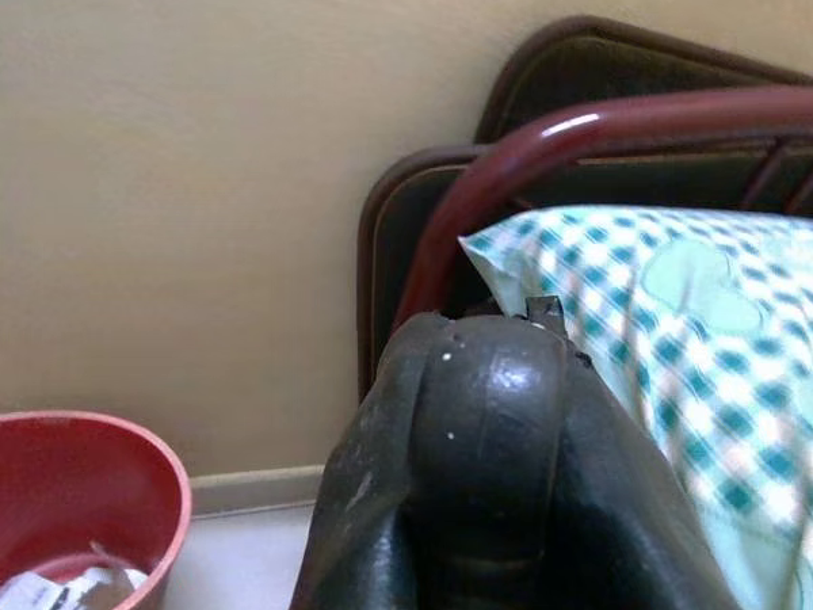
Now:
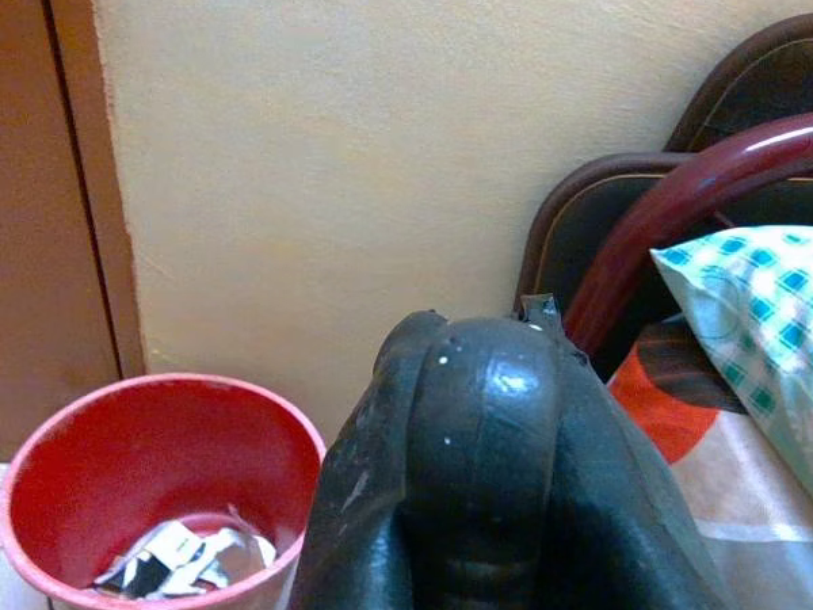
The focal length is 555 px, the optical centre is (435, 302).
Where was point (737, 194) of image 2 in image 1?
[530, 181]
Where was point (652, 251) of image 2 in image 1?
[459, 239]
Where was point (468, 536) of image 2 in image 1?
on the gripper
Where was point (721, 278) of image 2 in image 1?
[517, 259]
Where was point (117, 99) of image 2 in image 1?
out of view
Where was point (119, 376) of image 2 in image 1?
out of view
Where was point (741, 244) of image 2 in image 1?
[532, 227]
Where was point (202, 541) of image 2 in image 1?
[64, 587]
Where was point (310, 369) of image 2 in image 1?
[161, 386]
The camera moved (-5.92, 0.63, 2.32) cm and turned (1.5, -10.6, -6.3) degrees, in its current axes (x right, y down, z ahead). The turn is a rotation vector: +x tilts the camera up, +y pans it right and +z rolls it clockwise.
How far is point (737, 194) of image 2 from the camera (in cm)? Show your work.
Same point in image 1: (530, 181)
Lens distortion: small
Without the rotation = (530, 181) rotated by (-1.5, 10.6, 6.3) degrees = (652, 208)
Shift in x = 652 - 737 = -85 px
Pixels from centre = 652 - 435 = 217 px
Depth = (focal length * move right - pixels from centre * move ahead) / shift = (555 * (-5.92) - 217 * 2.32) / (-85) = (-3285.6 - 503.44) / (-85) = -3789.04 / (-85) = 44.6 cm
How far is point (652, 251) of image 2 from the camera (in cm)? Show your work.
Same point in image 1: (459, 239)
Lens distortion: small
Without the rotation = (459, 239) rotated by (-1.5, 10.6, 6.3) degrees = (570, 261)
Shift in x = 570 - 652 = -82 px
Pixels from centre = 570 - 435 = 135 px
Depth = (focal length * move right - pixels from centre * move ahead) / shift = (555 * (-5.92) - 135 * 2.32) / (-82) = (-3285.6 - 313.2) / (-82) = -3598.8 / (-82) = 43.9 cm
